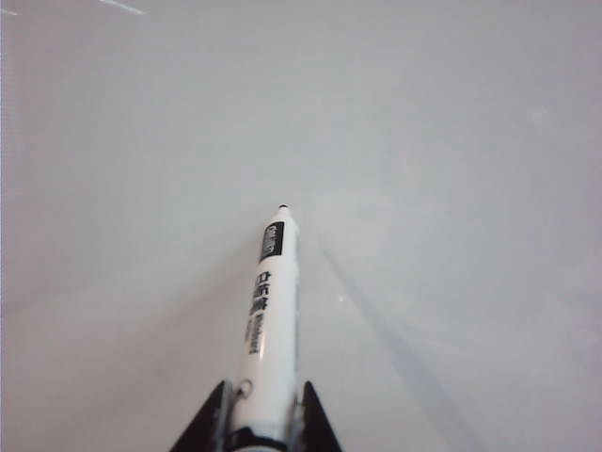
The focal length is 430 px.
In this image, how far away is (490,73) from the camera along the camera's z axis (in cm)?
18.0

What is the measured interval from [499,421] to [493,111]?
0.14 metres

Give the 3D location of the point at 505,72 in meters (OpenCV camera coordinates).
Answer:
(0.082, -0.063, 0.178)

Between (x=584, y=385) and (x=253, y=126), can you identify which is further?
(x=253, y=126)

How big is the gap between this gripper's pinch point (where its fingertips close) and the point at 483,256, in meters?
0.13

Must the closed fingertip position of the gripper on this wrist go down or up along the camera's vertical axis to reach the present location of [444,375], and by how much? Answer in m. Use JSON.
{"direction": "down", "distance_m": 0.035}

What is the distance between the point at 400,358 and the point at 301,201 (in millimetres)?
94

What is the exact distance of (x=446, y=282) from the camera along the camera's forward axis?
0.20 m

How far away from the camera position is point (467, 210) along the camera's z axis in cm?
19.3

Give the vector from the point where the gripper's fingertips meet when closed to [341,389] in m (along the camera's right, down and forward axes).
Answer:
(0.028, 0.050, 0.131)

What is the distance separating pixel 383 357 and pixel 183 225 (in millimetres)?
137

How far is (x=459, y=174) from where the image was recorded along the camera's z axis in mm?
191

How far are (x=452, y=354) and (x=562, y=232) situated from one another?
7.4cm

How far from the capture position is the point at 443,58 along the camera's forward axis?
18.6 centimetres

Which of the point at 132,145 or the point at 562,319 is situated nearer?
the point at 562,319

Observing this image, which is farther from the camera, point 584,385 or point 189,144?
point 189,144

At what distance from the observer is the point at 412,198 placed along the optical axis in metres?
0.20

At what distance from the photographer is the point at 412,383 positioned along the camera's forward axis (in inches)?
8.39

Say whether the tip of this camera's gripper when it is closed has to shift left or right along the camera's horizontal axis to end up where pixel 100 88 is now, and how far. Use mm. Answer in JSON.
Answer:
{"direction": "left", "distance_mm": 114}

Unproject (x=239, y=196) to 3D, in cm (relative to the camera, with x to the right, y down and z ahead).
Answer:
(-3.8, -1.6, 24.2)

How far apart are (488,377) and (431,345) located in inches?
1.11

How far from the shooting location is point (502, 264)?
0.19 metres

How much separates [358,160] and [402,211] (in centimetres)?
3.3

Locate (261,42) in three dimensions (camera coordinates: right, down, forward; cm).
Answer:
(-2.3, -9.3, 22.0)

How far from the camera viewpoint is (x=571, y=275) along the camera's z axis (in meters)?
0.18
